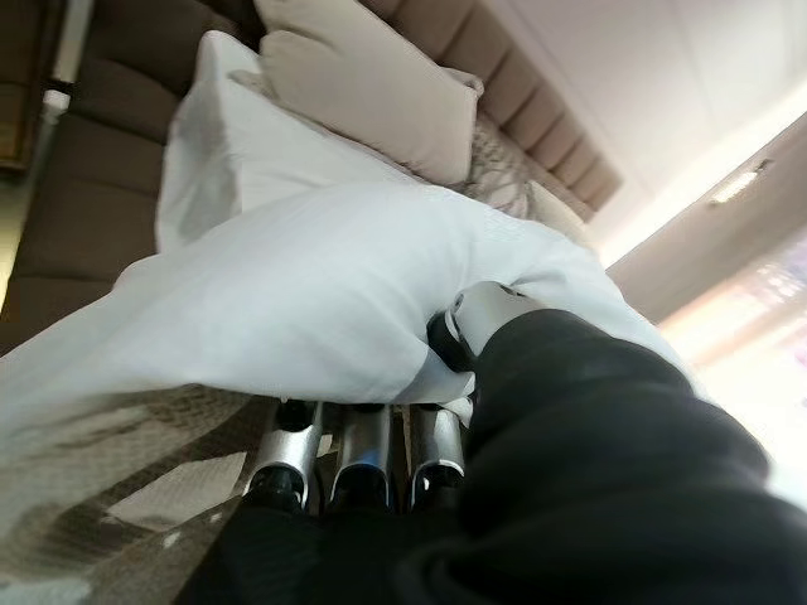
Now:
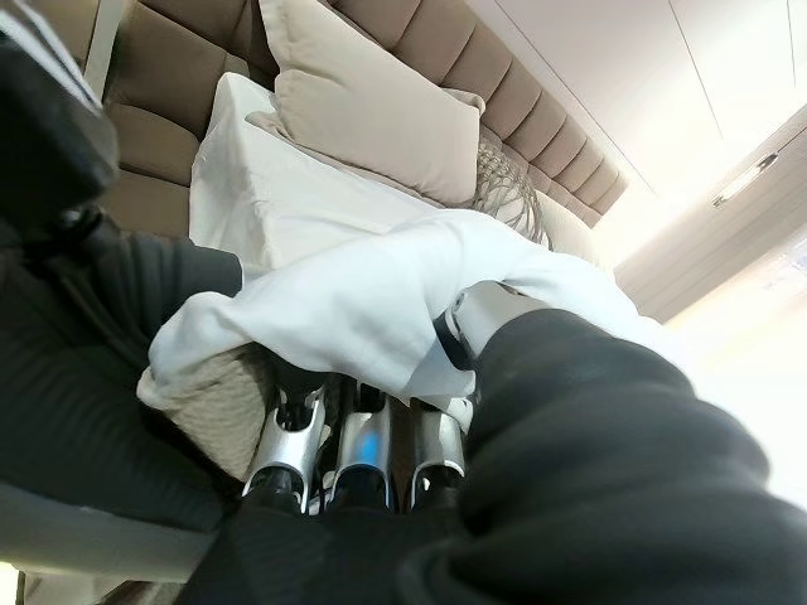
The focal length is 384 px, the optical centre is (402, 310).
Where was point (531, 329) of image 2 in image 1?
on the gripper
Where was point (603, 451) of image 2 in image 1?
on the gripper
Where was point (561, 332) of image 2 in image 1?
on the gripper
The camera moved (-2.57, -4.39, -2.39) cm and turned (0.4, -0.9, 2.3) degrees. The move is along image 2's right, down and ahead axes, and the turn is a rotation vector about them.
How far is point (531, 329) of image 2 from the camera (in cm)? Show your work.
In image 1: it moves with the camera, so can't triangulate
Estimated depth: about 7.2 cm
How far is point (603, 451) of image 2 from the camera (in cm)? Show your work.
In image 1: it moves with the camera, so can't triangulate
Estimated depth: about 4.8 cm
